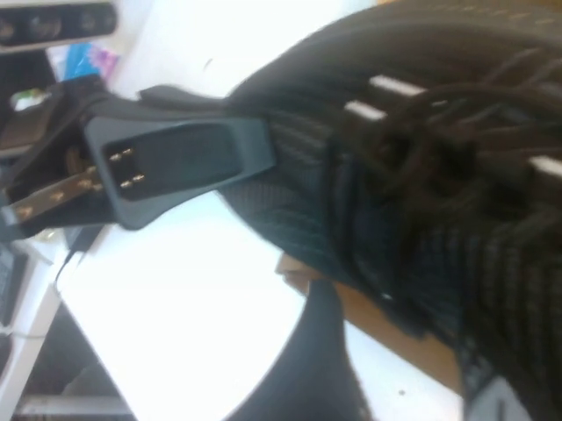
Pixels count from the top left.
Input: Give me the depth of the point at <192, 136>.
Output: Approximately 20.4 centimeters
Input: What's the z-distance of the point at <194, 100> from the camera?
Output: Approximately 22.5 centimeters
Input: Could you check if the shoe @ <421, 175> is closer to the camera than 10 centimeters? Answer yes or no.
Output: No
